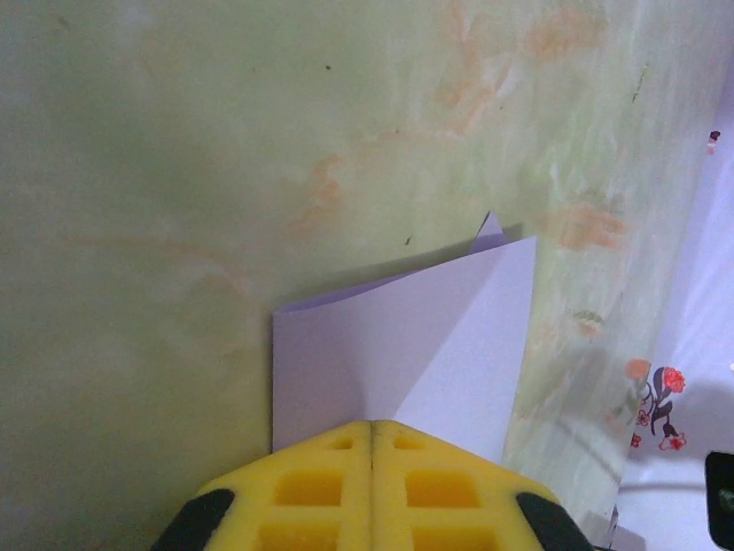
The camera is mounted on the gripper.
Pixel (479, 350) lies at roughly 5 inches from the camera.
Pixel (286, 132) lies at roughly 3 inches from the camera.
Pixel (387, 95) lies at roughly 3 inches from the camera.
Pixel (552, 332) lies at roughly 7 inches from the camera.
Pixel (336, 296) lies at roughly 3 inches from the camera.
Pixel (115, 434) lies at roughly 2 inches from the camera.
